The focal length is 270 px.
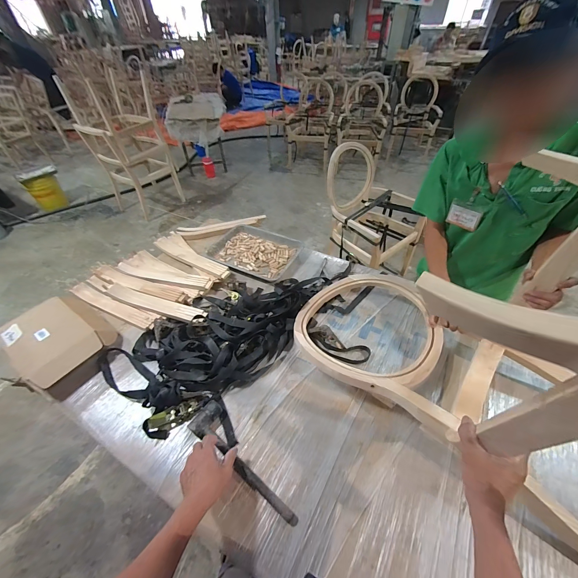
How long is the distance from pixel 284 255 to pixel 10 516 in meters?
1.633

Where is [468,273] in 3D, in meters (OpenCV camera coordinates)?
(0.640, -0.057, 0.953)

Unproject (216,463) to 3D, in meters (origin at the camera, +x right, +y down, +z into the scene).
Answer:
(-0.153, 0.370, 0.571)

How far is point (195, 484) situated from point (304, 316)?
56.0 centimetres

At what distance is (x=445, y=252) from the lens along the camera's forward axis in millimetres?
934

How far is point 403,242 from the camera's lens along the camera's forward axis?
1.878 m

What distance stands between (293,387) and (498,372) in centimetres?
64.8

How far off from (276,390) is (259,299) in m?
0.364

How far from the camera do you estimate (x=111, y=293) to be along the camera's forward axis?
1000 millimetres

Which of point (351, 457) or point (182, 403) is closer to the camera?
point (351, 457)

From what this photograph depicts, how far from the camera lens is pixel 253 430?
0.715 metres

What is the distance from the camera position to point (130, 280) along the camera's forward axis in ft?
3.552

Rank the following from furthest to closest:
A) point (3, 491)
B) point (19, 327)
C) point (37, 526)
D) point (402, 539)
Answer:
point (3, 491) → point (37, 526) → point (19, 327) → point (402, 539)

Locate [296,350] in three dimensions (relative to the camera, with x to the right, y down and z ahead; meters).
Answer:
(0.025, 0.203, 0.882)

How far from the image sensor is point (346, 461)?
2.180 ft

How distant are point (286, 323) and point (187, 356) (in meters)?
0.328

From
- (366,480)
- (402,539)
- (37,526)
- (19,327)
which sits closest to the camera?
(402,539)

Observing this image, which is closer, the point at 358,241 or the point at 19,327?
the point at 19,327

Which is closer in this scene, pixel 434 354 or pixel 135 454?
pixel 135 454

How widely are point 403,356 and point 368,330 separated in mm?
140

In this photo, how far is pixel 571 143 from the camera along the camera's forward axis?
0.657m

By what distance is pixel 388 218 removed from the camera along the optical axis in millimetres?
2080

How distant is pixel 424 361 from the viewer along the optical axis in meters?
0.756
